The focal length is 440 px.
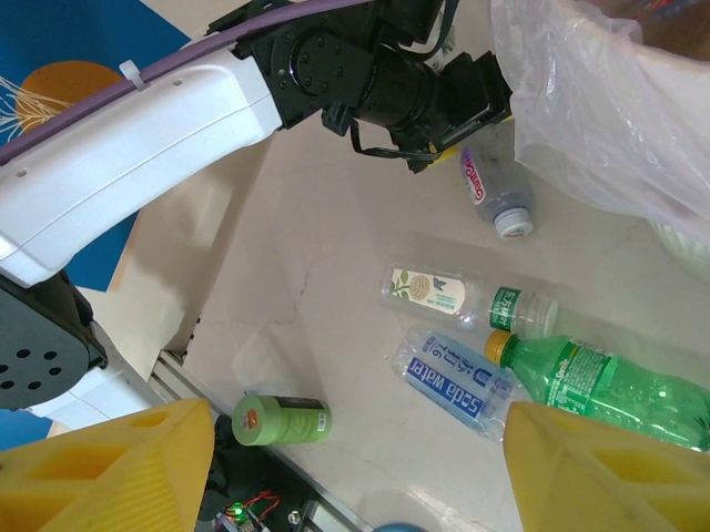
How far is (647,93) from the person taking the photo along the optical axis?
124 millimetres

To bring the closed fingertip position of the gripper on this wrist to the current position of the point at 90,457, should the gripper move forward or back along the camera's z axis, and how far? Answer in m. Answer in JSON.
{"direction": "back", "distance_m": 0.022}

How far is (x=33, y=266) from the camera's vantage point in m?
0.242

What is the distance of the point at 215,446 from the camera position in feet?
1.734

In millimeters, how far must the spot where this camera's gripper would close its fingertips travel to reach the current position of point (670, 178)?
126

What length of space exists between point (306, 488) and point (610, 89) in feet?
1.614

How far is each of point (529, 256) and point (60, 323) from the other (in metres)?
0.386

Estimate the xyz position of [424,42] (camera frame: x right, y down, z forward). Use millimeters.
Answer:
(52, -162, 314)

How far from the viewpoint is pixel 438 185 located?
50.7cm

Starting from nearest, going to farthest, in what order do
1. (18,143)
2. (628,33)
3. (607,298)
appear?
(628,33)
(18,143)
(607,298)

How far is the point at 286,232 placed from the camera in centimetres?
64.8

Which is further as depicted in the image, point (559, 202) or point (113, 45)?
point (113, 45)

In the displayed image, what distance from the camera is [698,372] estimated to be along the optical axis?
0.322 metres

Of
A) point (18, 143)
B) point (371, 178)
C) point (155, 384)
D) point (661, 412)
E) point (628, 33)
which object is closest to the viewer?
point (628, 33)

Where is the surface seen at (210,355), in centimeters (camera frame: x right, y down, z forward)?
(-22.2, 13.9, 67.7)

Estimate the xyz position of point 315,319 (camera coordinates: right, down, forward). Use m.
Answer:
(-0.048, 0.069, 0.564)

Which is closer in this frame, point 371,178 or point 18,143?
point 18,143

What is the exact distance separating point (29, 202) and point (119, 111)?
67 millimetres

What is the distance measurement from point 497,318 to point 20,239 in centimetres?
34.7

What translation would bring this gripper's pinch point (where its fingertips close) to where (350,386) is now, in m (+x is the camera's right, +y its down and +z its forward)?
(-0.005, 0.106, 0.411)

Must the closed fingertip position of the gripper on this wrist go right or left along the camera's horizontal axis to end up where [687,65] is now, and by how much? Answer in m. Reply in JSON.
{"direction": "right", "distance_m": 0.085}

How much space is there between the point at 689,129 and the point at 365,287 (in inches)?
16.65

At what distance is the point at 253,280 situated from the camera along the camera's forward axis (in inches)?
26.12

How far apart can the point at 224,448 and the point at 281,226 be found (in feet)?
1.031

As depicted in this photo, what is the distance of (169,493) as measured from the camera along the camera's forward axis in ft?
0.243

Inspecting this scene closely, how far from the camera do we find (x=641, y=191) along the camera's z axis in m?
0.156

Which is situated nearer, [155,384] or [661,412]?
[661,412]
